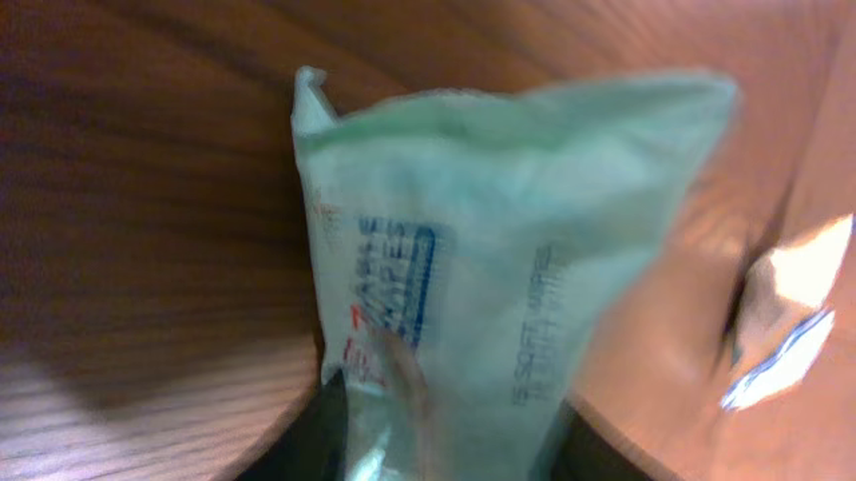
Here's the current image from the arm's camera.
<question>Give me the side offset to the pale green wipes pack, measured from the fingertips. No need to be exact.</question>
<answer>0.02 metres to the right</answer>
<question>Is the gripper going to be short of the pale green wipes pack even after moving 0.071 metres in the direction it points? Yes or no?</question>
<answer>No</answer>
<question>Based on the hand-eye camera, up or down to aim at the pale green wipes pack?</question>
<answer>Up</answer>
